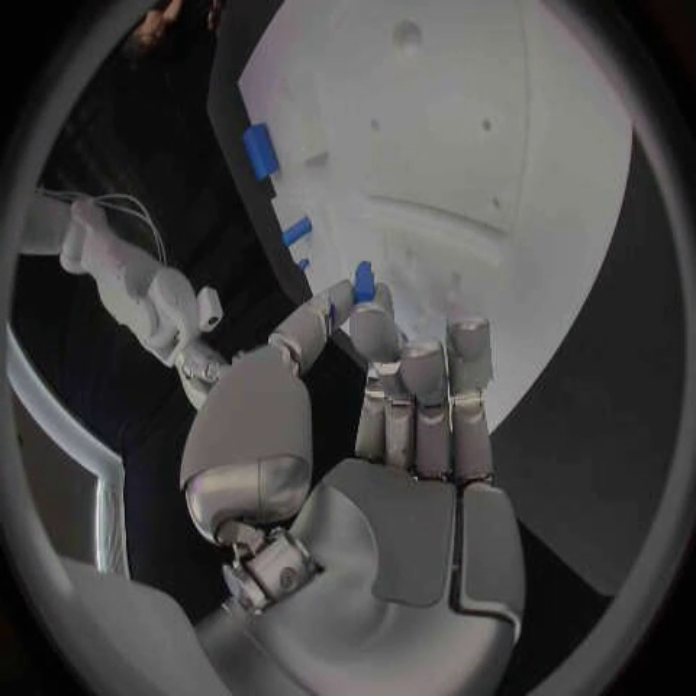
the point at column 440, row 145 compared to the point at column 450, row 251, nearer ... The point at column 440, row 145.
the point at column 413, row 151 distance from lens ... 8.8 centimeters.
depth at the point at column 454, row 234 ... 10.4 centimeters.
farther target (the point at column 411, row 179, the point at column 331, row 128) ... The point at column 331, row 128.
